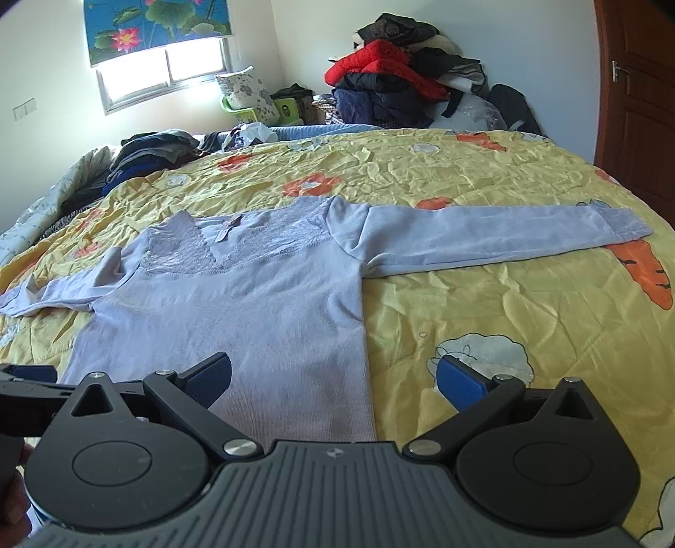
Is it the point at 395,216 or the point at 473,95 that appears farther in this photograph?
the point at 473,95

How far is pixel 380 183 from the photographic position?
0.461 meters

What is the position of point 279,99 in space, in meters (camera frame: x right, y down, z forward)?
(-0.441, -1.483, 2.227)

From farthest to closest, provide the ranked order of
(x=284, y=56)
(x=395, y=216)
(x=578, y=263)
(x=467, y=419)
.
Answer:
(x=284, y=56) → (x=395, y=216) → (x=578, y=263) → (x=467, y=419)

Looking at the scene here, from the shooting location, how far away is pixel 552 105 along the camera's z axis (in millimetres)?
1374

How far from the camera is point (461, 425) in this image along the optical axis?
63 millimetres

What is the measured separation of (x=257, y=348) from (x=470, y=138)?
2.243 feet

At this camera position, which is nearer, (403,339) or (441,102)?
(403,339)

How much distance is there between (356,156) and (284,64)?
2632mm

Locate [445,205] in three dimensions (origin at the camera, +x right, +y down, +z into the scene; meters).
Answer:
(0.141, -0.096, 0.369)

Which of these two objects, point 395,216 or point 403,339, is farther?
point 395,216

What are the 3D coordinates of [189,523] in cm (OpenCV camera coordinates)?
(-2.2, 3.7, 3.4)

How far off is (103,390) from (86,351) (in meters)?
0.250

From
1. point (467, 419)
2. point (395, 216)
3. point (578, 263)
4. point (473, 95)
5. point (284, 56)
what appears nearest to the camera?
point (467, 419)

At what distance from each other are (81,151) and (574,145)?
323.9cm

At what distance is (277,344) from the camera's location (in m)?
0.222

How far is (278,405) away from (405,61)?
175.8 centimetres

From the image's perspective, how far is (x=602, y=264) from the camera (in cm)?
23.8

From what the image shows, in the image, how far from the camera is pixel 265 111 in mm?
2077

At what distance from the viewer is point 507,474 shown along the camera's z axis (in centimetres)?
4.3

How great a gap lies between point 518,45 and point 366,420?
2217mm

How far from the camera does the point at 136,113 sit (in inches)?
66.86

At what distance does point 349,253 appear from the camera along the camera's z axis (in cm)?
29.1
